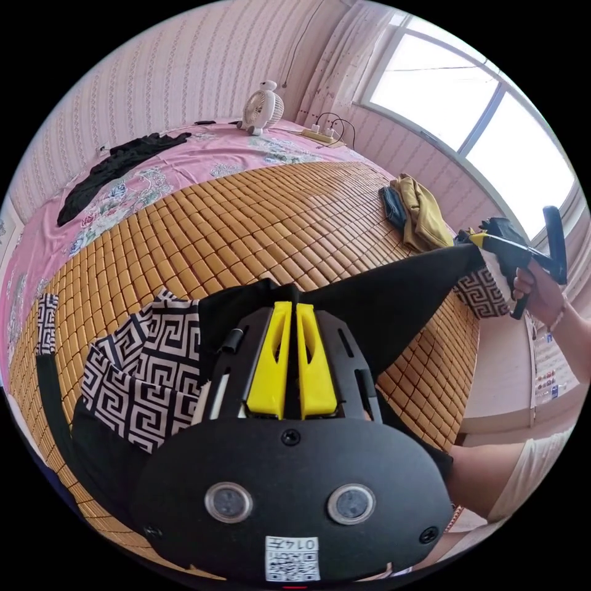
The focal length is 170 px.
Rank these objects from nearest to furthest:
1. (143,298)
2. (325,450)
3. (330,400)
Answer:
1. (325,450)
2. (330,400)
3. (143,298)

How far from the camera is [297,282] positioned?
30.7 centimetres

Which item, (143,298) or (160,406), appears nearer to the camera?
(160,406)

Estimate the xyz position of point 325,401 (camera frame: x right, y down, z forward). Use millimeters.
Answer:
(12, 40, 62)

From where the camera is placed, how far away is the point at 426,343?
1.017 ft

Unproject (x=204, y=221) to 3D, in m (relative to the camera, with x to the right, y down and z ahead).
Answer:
(-0.197, -0.169, 0.314)

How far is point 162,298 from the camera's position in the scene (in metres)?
0.22

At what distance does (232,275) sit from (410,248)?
513 millimetres

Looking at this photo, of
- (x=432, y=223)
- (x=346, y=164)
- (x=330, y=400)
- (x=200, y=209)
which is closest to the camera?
(x=330, y=400)

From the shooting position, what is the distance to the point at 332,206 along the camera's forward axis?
17.87 inches

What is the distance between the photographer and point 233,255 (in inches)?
11.65

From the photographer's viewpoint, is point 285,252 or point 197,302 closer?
point 197,302

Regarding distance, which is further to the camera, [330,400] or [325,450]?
[330,400]

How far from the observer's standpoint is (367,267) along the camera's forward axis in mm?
375

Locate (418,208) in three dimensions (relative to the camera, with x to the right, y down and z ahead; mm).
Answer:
(388, -295, 423)

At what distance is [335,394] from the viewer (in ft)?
0.21

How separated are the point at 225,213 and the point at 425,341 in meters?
0.52

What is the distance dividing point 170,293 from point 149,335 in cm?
7.2

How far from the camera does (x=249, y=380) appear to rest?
0.07m

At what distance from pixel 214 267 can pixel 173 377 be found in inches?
7.35

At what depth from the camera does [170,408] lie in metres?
0.16

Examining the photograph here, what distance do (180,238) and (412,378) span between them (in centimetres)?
52.3

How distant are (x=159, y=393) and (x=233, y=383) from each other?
19.8cm
